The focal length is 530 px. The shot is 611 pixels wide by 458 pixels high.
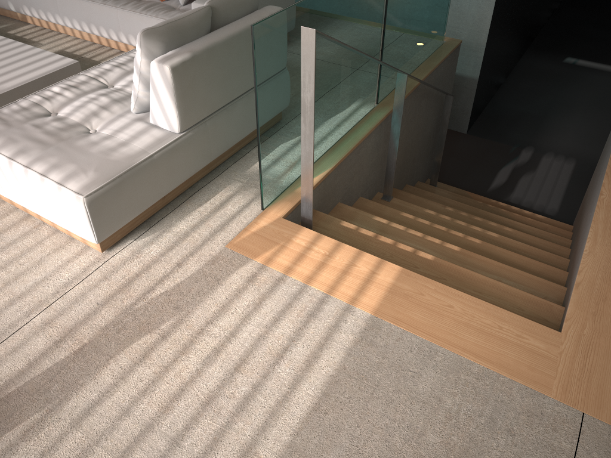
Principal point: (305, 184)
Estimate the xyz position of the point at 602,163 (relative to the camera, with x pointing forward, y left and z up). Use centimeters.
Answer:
(375, -211, 15)

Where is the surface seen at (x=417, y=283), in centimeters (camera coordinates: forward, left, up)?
(234, -50, -44)

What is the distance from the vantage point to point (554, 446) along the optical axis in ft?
5.76

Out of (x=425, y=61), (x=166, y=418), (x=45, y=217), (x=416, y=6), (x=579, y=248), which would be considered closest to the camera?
(x=166, y=418)

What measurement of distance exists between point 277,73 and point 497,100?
529 cm

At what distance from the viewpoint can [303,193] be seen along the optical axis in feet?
8.75

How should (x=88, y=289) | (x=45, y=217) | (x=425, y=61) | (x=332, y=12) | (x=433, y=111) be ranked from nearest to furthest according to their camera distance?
(x=88, y=289) < (x=45, y=217) < (x=332, y=12) < (x=425, y=61) < (x=433, y=111)

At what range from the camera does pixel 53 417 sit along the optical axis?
1827mm

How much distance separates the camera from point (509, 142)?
6.12 m

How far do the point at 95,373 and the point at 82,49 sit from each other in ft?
10.7

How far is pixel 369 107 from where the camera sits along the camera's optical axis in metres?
3.56

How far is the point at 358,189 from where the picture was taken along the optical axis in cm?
359

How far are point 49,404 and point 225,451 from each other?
0.66m

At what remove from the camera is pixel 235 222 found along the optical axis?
2.66 metres

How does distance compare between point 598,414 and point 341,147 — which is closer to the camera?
point 598,414

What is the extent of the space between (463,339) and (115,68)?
2445 mm

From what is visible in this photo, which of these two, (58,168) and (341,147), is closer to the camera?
(58,168)

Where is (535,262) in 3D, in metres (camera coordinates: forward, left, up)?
(3.15, -1.38, -0.46)

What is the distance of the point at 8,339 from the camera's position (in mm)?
2087

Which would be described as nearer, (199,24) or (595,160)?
(199,24)

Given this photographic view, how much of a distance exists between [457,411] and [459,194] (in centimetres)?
341

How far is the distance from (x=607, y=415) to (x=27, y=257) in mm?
2475

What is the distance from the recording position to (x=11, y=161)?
7.89 ft
